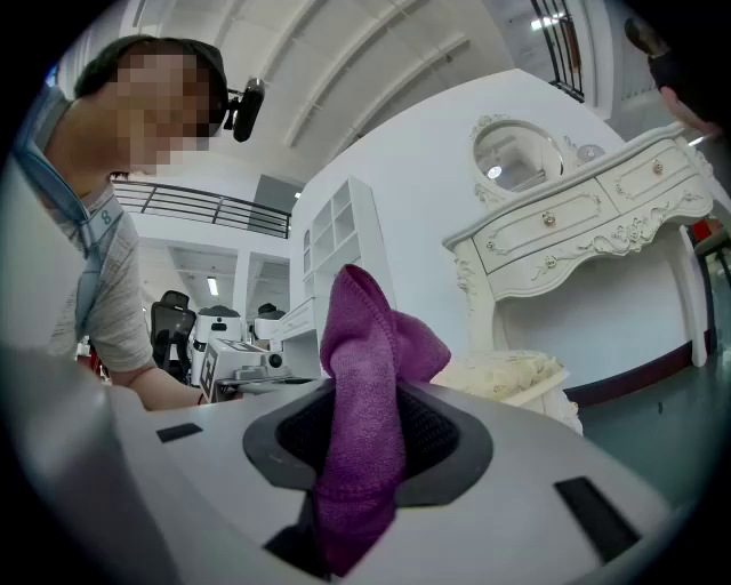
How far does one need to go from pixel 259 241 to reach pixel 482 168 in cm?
363.7

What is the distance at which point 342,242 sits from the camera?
1.319 m

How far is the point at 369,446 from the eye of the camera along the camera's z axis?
72 mm

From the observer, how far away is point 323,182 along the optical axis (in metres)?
2.434

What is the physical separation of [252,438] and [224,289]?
529.8 cm

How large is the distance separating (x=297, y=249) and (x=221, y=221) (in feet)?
5.693

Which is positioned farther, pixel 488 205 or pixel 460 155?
pixel 460 155

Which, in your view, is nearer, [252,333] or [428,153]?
[428,153]

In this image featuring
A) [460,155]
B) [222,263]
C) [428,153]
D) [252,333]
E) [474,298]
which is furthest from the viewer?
[222,263]

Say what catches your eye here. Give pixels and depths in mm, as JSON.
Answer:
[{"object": "seat", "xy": [503, 375], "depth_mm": 156}, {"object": "cloth", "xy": [363, 423], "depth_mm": 78}]

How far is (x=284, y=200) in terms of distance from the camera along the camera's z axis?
3.665m

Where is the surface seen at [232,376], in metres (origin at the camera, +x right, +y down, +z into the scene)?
(-0.145, 0.087, 0.144)

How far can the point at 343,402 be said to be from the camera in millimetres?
86

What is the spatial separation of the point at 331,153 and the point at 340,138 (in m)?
0.556

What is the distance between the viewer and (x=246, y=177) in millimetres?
3155

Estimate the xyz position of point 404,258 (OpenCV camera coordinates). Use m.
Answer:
(0.246, -0.244, 1.169)

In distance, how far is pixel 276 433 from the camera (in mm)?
45

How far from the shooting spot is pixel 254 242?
2929mm
